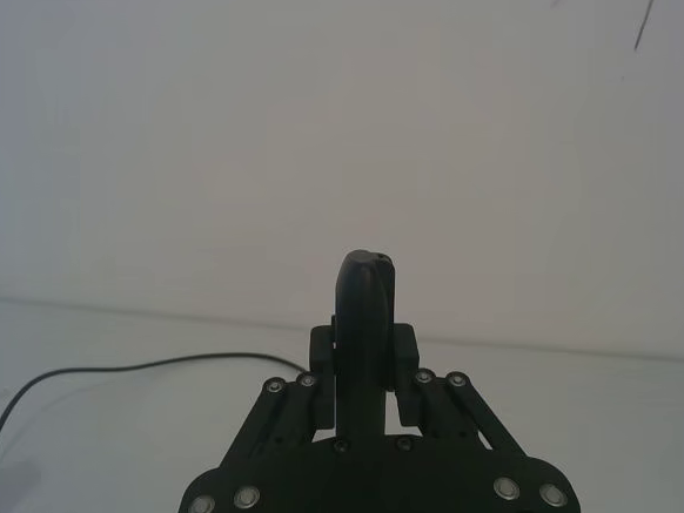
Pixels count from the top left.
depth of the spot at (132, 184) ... 523 mm
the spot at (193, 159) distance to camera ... 499 mm
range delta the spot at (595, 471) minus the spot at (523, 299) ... -150 mm
